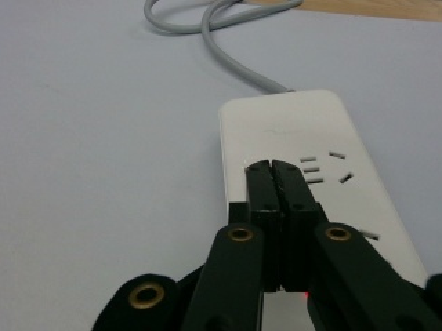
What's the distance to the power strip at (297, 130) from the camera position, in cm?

15.3 cm.

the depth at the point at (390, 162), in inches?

6.6 in.

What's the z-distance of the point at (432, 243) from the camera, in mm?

136 mm.

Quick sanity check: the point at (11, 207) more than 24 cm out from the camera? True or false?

False.

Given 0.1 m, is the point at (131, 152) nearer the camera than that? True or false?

False.

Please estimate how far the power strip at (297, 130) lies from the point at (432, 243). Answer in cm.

8.6 cm.

